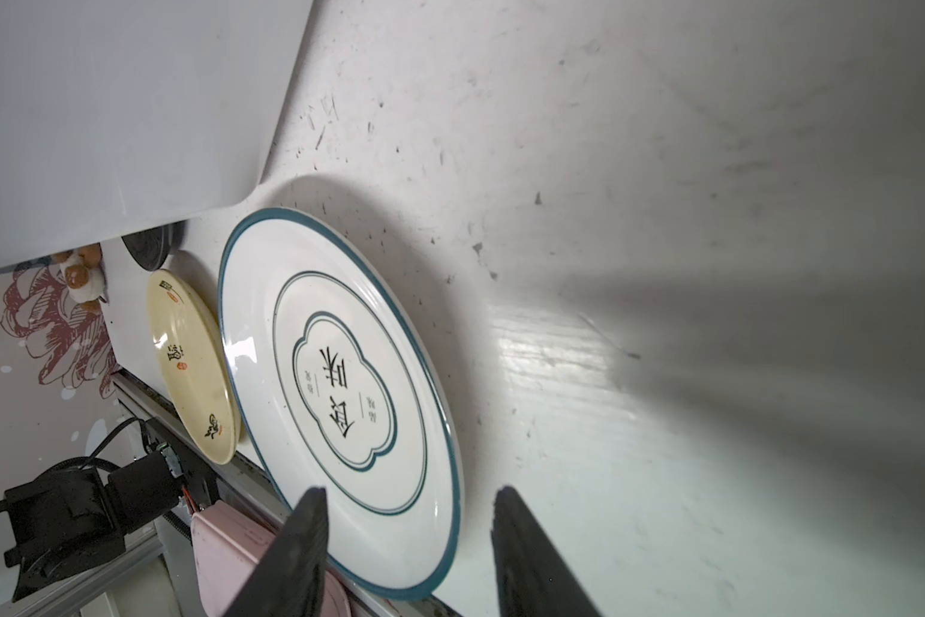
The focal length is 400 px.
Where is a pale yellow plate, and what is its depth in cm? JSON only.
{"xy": [192, 352], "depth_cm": 34.5}
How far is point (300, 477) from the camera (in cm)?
24.5
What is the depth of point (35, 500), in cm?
36.5
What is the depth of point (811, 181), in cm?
7.7
